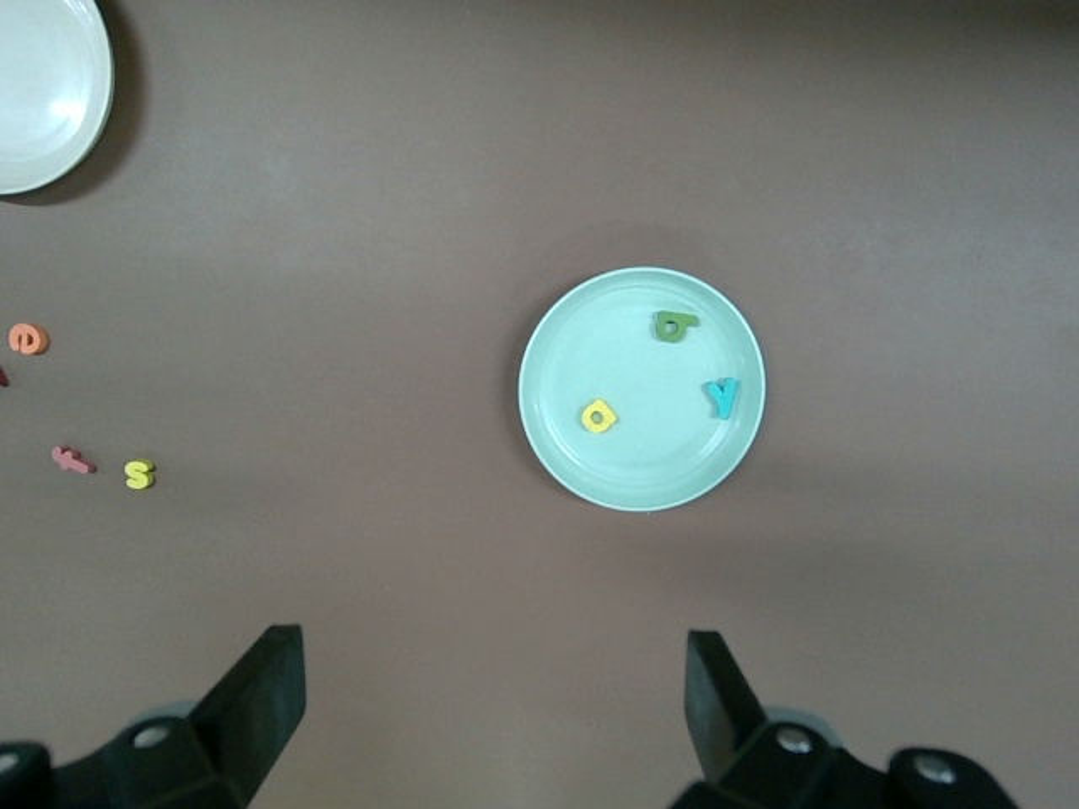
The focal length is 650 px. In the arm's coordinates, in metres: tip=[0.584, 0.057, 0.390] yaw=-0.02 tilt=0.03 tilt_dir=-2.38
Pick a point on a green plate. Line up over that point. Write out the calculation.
Green plate: at (565, 430)
Spot straight below the gripper: (535, 417)
Offset right in the image ≈ 0.025 m
Offset up in the image ≈ -0.012 m
Image right, in the arm's axes = (cos(yaw), sin(yaw)) = (cos(-0.02), sin(-0.02)) = (1.000, -0.020)
Image up, in the arm's axes = (-sin(yaw), cos(yaw)) = (0.020, 1.000)
Move = offset right * image right + offset up * image up = 0.025 * (1.000, -0.020) + (-0.012) * (0.020, 1.000) = (0.025, -0.013) m
Target = tip + move = (0.584, 0.057) + (0.025, -0.013) = (0.609, 0.044) m
Distance to move = sqrt(0.025^2 + (-0.013)^2) = 0.028 m
Already lined up (within 0.02 m)? 0.028 >= 0.02, so no
